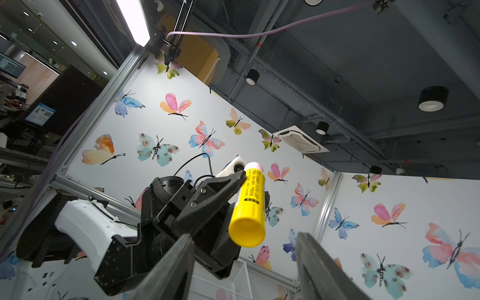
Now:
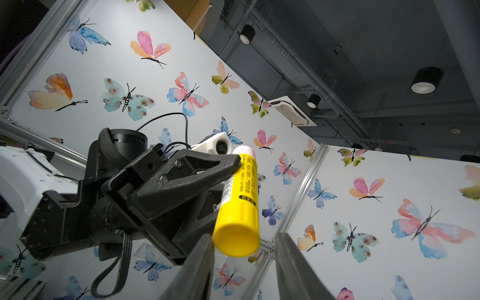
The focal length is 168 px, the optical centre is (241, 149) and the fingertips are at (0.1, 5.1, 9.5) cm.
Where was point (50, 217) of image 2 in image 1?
[119, 256]
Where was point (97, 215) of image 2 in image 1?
[155, 248]
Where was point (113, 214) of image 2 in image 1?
[165, 245]
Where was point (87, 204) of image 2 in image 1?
[145, 242]
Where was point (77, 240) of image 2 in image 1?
[142, 273]
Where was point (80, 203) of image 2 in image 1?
[140, 241]
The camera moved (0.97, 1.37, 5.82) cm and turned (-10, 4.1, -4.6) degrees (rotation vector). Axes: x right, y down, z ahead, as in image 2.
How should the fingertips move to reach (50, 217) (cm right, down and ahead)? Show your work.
Same point in image 1: (119, 256)
Lens distortion: small
Without the rotation = (119, 256) rotated by (10, -4.1, 4.6) degrees = (104, 213)
Shift in x = 104 - 50 = 54 px
Pixels from centre = 104 - 241 = -137 px
Depth = (focal length * move right - pixels from centre * move ahead) / shift = (168 * 0.97 - (-137) * 5.82) / 54 = (162.96 - (-797.34)) / 54 = 960.3 / 54 = 17.8 cm
Right of the camera ~ -20.3 cm
Down from the camera ~ 6.8 cm
From the fingertips = (right, down, depth) - fingertips = (-20.3, 6.8, 17.8) - (0.1, 5.1, 9.5) = (-20.4, 1.7, 8.3) cm
Between the fingers? no
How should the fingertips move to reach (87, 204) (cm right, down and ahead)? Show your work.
Same point in image 1: (145, 242)
Lens distortion: small
Without the rotation = (145, 242) rotated by (10, -4.1, 4.6) degrees = (130, 202)
Shift in x = 130 - 87 = 43 px
Pixels from centre = 130 - 241 = -111 px
Depth = (focal length * move right - pixels from centre * move ahead) / shift = (168 * 0.97 - (-111) * 5.82) / 43 = (162.96 - (-646.02)) / 43 = 808.98 / 43 = 18.8 cm
Right of the camera ~ -17.3 cm
Down from the camera ~ 5.8 cm
From the fingertips = (right, down, depth) - fingertips = (-17.3, 5.8, 18.8) - (0.1, 5.1, 9.5) = (-17.4, 0.7, 9.3) cm
Between the fingers? no
